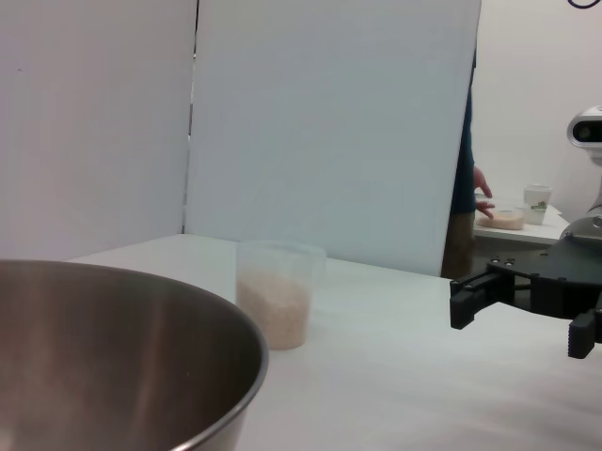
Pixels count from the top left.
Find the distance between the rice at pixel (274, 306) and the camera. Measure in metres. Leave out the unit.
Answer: 0.450
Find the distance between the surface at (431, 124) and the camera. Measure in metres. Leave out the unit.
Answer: 0.750
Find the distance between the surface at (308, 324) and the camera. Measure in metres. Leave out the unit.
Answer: 0.525
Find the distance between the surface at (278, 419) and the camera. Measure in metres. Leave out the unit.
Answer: 0.348
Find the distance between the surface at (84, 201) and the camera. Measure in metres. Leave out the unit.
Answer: 0.676
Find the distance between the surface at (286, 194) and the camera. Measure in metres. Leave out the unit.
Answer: 0.828
